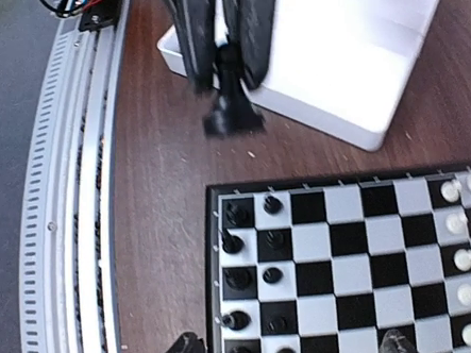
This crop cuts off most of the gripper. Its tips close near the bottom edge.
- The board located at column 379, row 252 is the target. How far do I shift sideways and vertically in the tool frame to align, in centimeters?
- It's 7.9cm right and 10.5cm down.
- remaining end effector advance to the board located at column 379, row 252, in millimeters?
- 174mm in the pointing direction.
